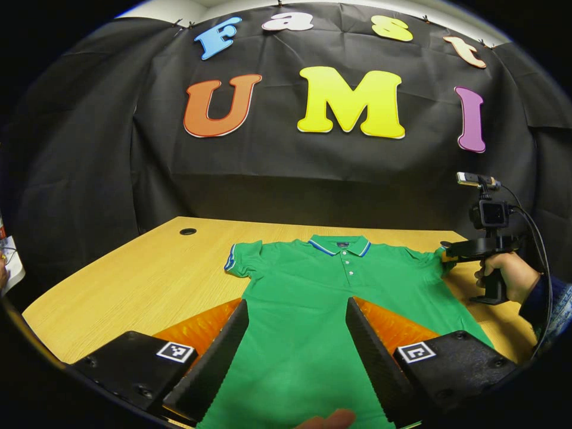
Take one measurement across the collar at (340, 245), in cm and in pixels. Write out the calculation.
True span ~ 14.9 cm
Opposite edges: (313, 245), (370, 246)
Span in pixels = sqrt((370 - 313)**2 + (246 - 245)**2) = 57 px
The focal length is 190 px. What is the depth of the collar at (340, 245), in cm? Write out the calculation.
Distance from the camera = focal length * true span / span in pixels = 190 * 14.9 / 57 = 49.7 cm
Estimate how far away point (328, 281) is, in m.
0.342
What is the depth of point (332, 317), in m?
0.245
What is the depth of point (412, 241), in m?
0.529
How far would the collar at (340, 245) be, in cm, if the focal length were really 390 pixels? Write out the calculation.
Distance from the camera = focal length * true span / span in pixels = 390 * 14.9 / 57 = 101.9 cm
